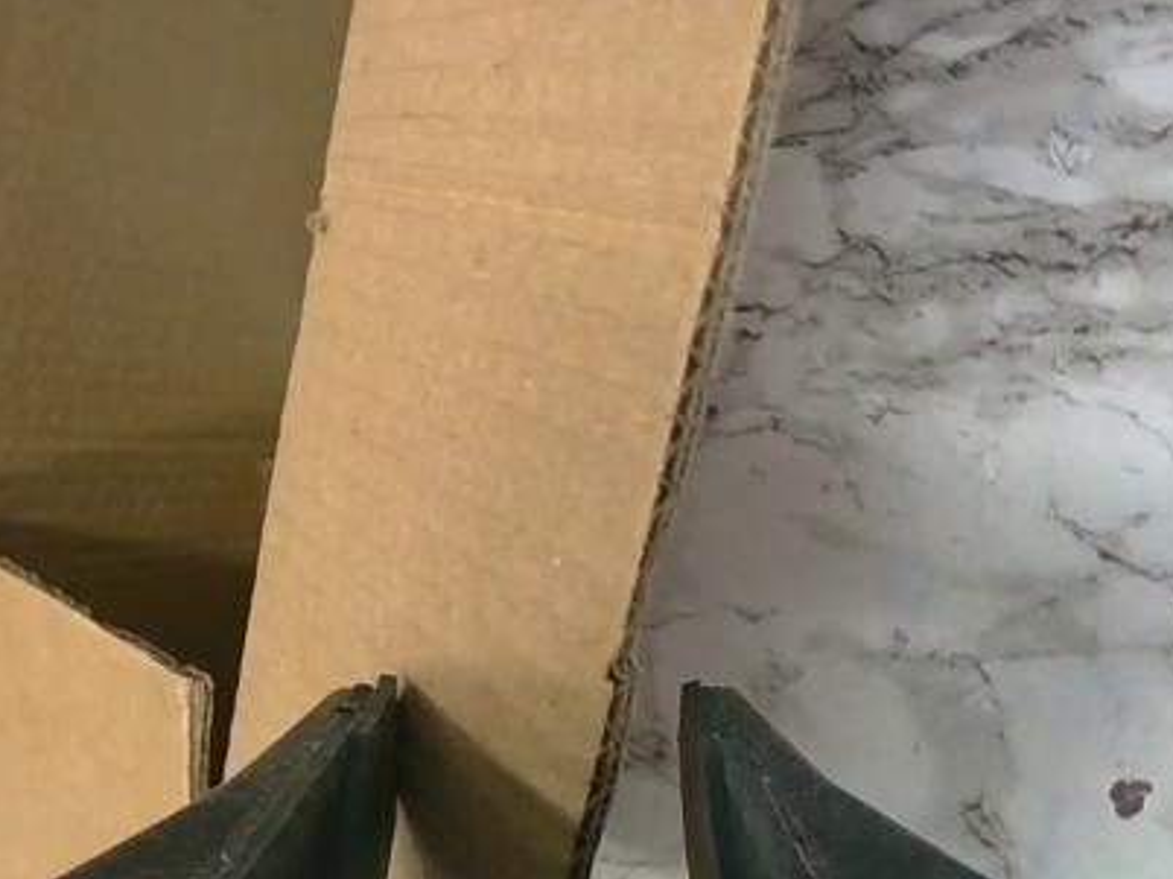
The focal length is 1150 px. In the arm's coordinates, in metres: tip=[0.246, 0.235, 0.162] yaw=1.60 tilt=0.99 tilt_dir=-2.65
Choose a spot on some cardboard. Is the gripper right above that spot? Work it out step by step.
Cardboard: at (4, 202)
Spot straight below the gripper: (548, 713)
Error right in the picture ~ -0.171 m
Error up in the picture ~ 0.102 m
Picture right, in the arm's axes = (cos(yaw), sin(yaw)) = (cos(1.60), sin(1.60)) = (-0.029, 1.000)
Picture up, in the arm's axes = (-sin(yaw), cos(yaw)) = (-1.000, -0.029)
Move = error right * picture right + error up * picture up = -0.171 * (-0.029, 1.000) + 0.102 * (-1.000, -0.029) = (-0.097, -0.174) m
Target = tip + move = (0.246, 0.235) + (-0.097, -0.174) = (0.149, 0.061) m
Length of the move = sqrt((-0.097)**2 + (-0.174)**2) = 0.199 m
Lined up (within 0.02 m)? 0.199 >= 0.02, so no
